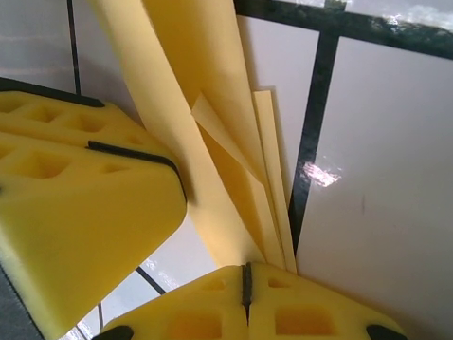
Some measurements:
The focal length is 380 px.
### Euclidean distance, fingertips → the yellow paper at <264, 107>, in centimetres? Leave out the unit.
4.6

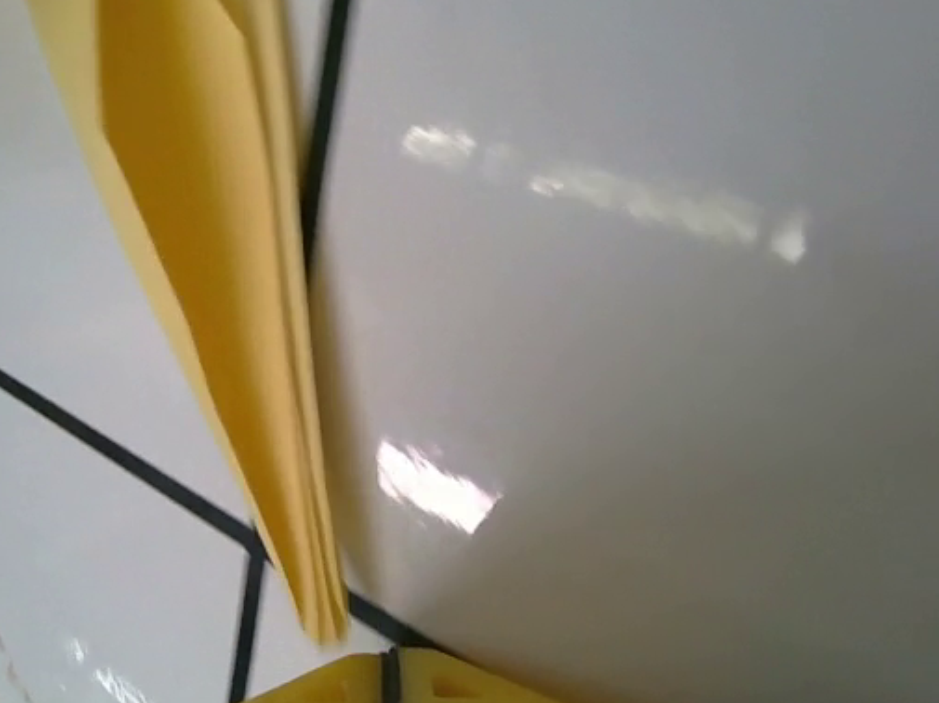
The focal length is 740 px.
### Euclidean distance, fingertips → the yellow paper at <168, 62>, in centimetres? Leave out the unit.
8.0

